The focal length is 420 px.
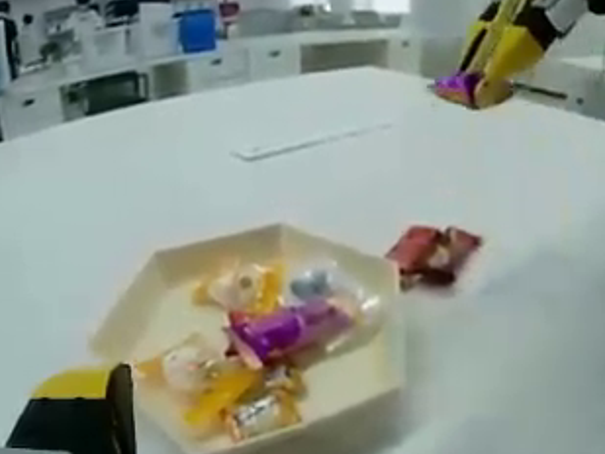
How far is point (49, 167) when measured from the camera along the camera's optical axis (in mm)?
656

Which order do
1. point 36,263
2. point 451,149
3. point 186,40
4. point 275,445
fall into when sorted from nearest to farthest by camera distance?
point 275,445 < point 36,263 < point 451,149 < point 186,40

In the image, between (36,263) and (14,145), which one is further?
(14,145)

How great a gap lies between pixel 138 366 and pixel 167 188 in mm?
327

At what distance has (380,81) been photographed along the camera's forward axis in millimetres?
1143

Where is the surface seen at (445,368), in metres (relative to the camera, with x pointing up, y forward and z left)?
(-0.096, 0.251, -0.091)

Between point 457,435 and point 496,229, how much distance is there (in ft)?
0.835

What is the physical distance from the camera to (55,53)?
4254mm

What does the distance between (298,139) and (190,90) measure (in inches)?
76.73

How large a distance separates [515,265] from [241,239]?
0.812 feet

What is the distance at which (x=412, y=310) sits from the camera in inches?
12.09

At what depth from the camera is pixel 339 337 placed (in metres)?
0.271

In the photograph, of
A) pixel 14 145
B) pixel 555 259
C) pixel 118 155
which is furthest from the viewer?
pixel 14 145

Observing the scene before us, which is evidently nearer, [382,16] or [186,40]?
[186,40]

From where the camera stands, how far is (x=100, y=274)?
368mm

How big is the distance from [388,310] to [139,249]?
26.3 centimetres

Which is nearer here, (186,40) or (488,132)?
(488,132)

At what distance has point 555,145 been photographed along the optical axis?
2.017ft

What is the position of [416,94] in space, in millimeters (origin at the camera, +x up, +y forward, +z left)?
(331, 970, -280)

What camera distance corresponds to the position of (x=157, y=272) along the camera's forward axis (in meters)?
0.328

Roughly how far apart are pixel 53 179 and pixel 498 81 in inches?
25.84

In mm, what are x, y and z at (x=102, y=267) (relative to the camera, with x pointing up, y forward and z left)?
(-42, 378, 201)

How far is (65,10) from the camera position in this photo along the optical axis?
200.22 inches
